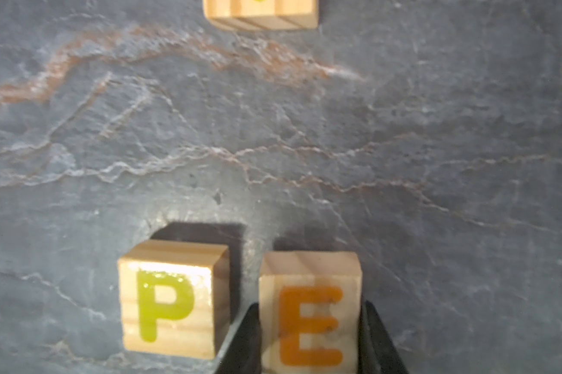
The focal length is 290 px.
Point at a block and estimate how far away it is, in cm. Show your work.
Position in the image: (308, 283)
Opposite edges: (259, 313), (359, 313)
Apparent span = 359 - 259 = 100 px
Actual span: about 2.9 cm
Depth = focal length * actual span / apparent span = 290 * 2.9 / 100 = 8.4 cm
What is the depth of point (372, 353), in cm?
7.8
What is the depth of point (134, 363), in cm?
10.8
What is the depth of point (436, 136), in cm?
8.7
